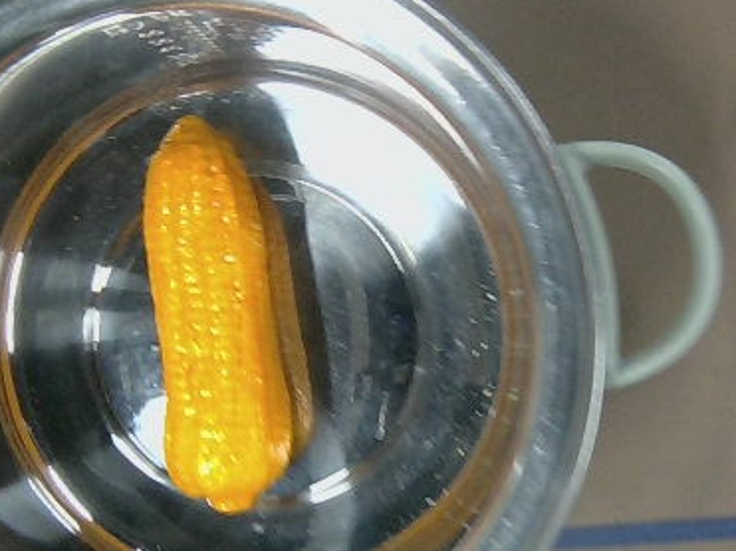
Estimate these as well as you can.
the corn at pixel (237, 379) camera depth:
31 centimeters
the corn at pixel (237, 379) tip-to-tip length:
13 centimeters
